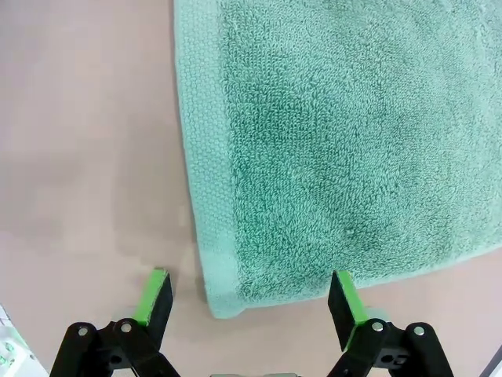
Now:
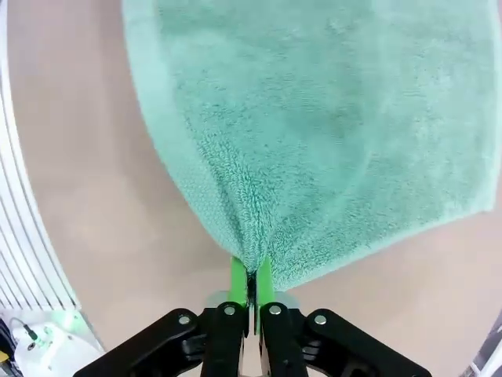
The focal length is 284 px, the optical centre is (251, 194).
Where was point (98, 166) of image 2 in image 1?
[23, 181]
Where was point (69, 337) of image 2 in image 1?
[30, 356]
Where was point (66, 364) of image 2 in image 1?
out of view
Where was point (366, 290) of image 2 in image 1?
hidden
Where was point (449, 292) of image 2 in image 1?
[461, 335]
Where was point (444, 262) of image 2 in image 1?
[464, 307]
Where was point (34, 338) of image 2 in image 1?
out of view
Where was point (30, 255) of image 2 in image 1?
out of view
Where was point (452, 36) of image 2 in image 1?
out of view
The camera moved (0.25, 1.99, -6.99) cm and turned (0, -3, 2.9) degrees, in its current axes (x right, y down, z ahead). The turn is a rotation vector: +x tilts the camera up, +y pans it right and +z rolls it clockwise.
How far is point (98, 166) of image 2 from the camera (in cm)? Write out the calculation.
Same point in image 1: (23, 181)
Lens distortion: too large to triangulate
Depth: about 18.5 cm
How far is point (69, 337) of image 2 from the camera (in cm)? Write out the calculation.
Same point in image 1: (30, 356)
Lens distortion: too large to triangulate
Depth: about 38.0 cm
